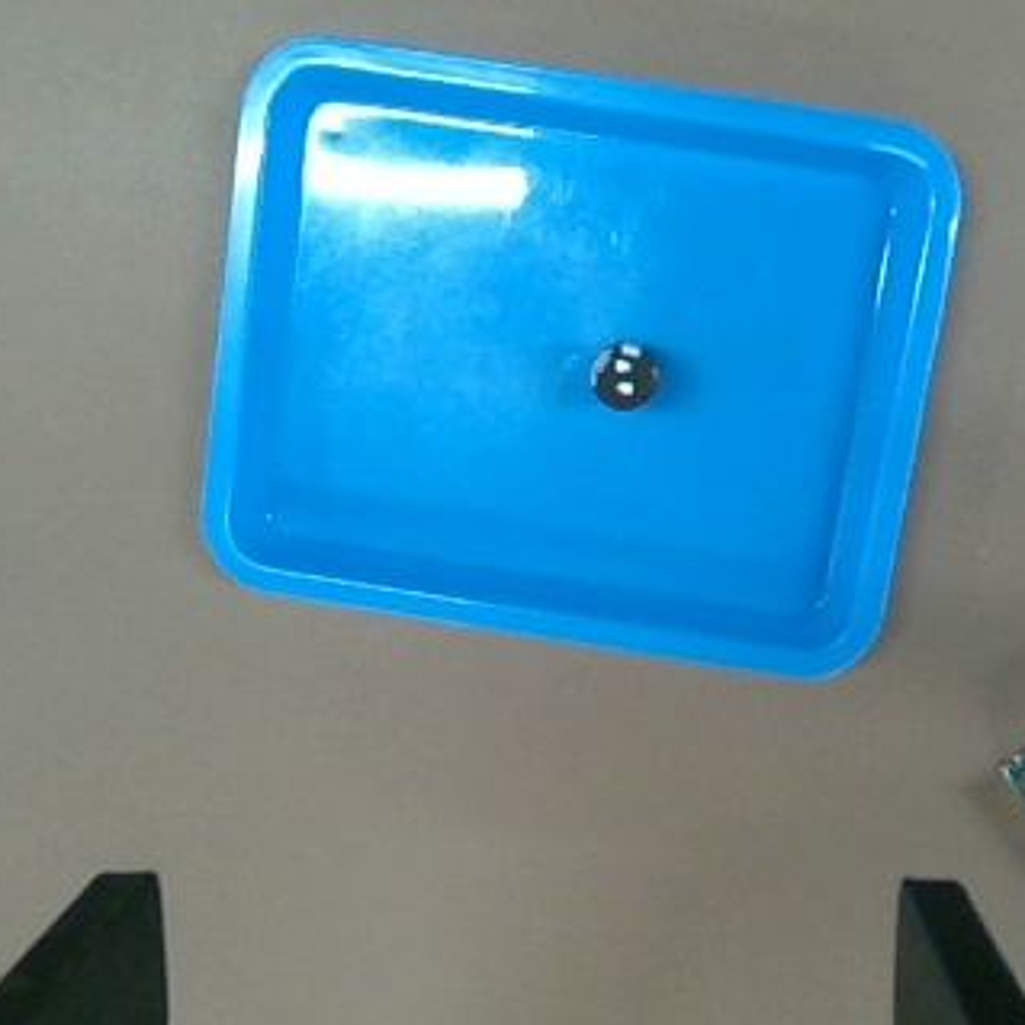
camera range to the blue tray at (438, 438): 24.5 inches
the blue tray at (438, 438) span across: 13.1 inches
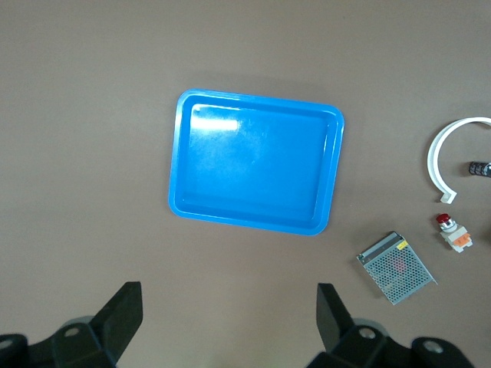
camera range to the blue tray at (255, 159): 24.7 inches
